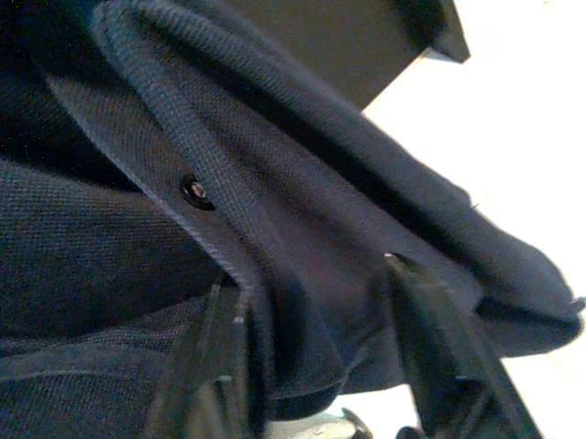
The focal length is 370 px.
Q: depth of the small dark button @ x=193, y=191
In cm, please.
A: 8.6 centimeters
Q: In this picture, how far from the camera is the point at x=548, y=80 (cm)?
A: 82.3 centimeters
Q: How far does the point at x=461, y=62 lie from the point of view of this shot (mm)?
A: 919 millimeters
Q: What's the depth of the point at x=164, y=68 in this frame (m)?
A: 0.078 meters
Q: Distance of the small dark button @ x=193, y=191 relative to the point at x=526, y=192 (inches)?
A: 34.7 inches
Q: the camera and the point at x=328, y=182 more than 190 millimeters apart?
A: nope
